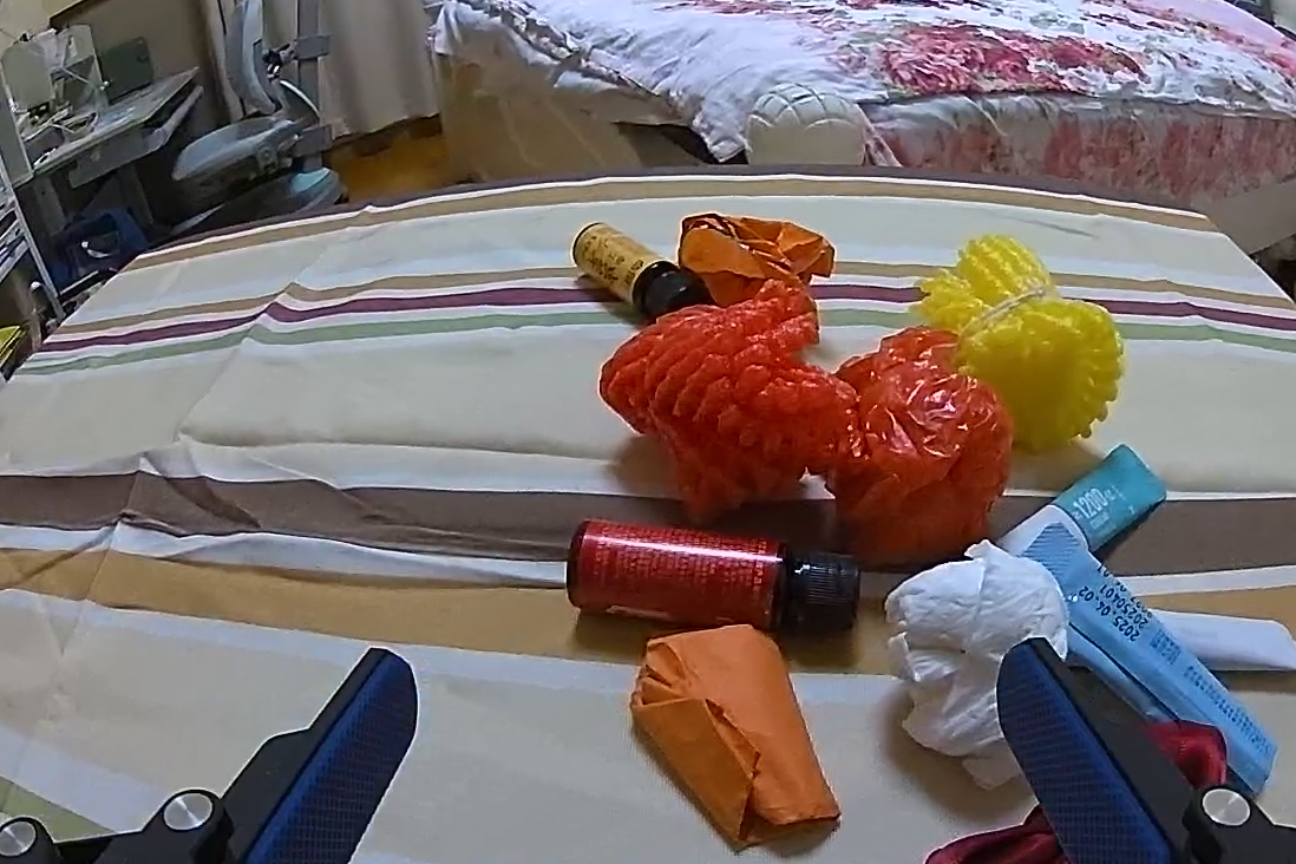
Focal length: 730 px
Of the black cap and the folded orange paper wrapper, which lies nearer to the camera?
The folded orange paper wrapper is nearer.
